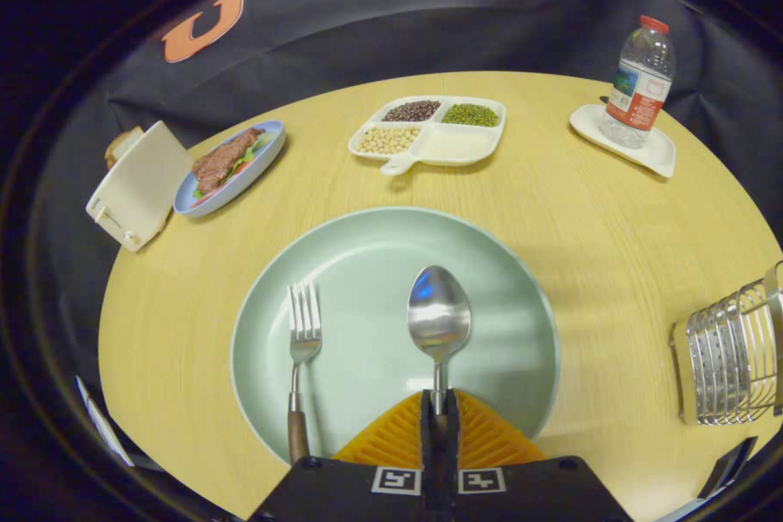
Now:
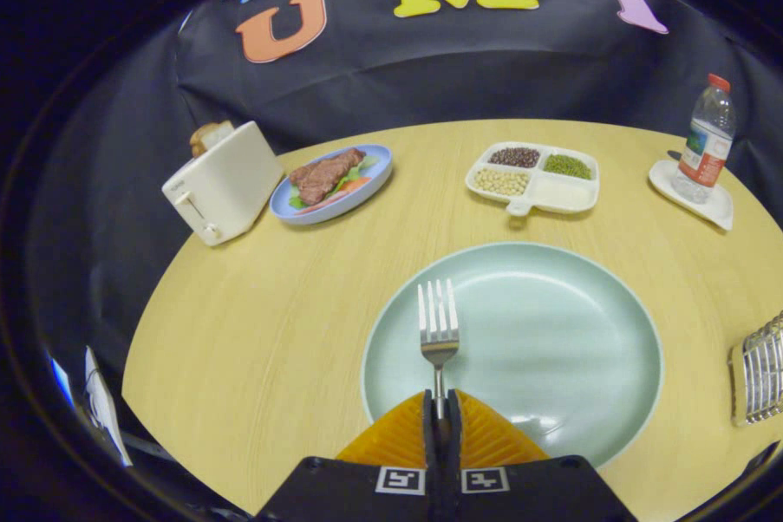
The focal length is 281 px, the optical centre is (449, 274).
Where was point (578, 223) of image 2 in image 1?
[473, 175]
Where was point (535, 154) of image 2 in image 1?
[435, 106]
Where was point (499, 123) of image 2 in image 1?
[410, 80]
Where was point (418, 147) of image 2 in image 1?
[320, 115]
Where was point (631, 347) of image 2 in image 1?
[523, 326]
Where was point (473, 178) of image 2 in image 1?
[357, 139]
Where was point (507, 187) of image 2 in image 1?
[393, 145]
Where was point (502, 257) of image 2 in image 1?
[366, 227]
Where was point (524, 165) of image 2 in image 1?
[419, 118]
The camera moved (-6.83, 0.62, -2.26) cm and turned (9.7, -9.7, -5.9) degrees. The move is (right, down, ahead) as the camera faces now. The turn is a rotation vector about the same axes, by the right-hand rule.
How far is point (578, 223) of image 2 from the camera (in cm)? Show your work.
Match in image 1: (473, 175)
Lens distortion: too large to triangulate
Estimated depth: about 28.0 cm
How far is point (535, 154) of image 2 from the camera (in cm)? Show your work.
Match in image 1: (435, 106)
Lens distortion: too large to triangulate
Estimated depth: about 36.4 cm
